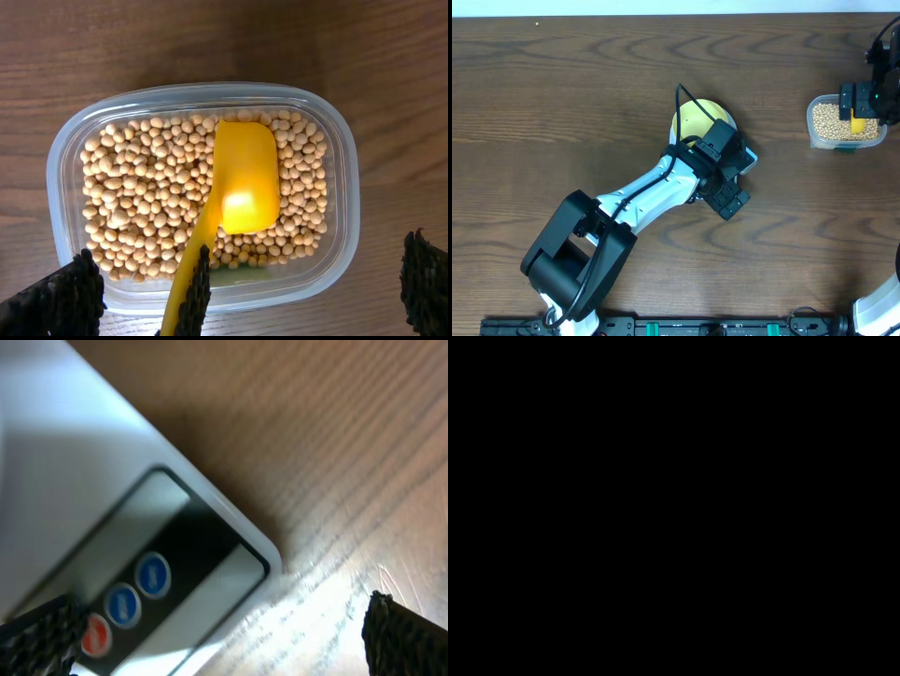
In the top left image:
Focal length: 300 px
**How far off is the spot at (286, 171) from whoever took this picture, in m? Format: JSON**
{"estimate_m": 0.169}

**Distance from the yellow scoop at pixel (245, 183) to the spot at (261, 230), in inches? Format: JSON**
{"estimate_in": 1.2}

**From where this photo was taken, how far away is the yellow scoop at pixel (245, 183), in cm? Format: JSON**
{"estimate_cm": 15.0}

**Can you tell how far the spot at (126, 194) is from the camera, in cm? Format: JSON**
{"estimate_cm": 16.6}

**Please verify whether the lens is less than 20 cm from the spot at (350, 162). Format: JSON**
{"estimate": true}

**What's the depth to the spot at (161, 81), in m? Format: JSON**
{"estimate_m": 0.218}

